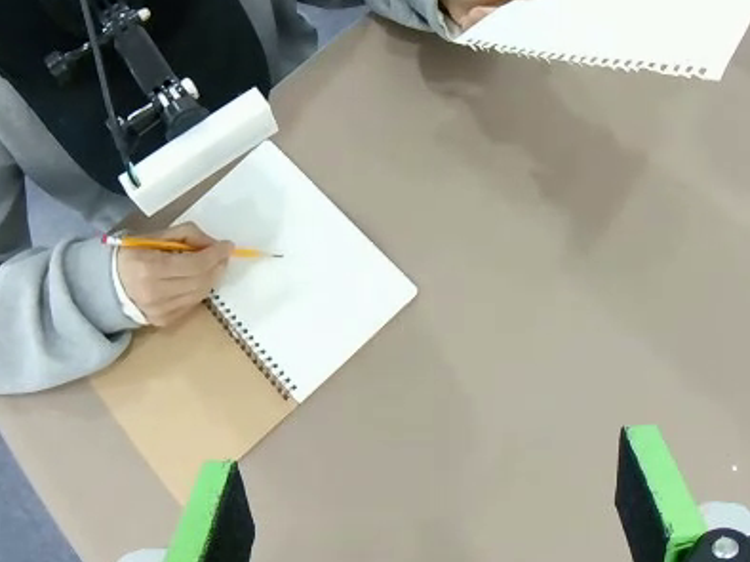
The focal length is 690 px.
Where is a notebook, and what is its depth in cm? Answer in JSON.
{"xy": [299, 309], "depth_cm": 59.6}
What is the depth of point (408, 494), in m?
0.541
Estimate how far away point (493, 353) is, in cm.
56.5
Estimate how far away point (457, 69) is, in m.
0.645
